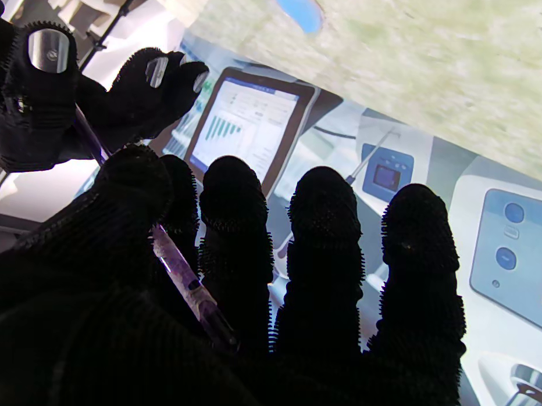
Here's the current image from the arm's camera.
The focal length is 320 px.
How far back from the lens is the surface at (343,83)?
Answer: The surface at (343,83) has a depth from the camera of 599mm.
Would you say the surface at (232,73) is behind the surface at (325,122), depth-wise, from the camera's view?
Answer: Yes.
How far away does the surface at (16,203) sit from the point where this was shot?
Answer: Seen from the camera, the surface at (16,203) lies at a depth of 2971mm.
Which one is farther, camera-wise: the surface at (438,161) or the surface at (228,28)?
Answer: As for the surface at (438,161) and the surface at (228,28), the farther away is the surface at (228,28).
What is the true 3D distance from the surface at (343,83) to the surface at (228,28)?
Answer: The vector from the surface at (343,83) to the surface at (228,28) has a length of 313mm.
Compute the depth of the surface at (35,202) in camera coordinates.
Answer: The distance between the lens and the surface at (35,202) is 3028mm.
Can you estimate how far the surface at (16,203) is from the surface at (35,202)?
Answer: Measured in 3D, the distance from the surface at (35,202) to the surface at (16,203) is 181mm.
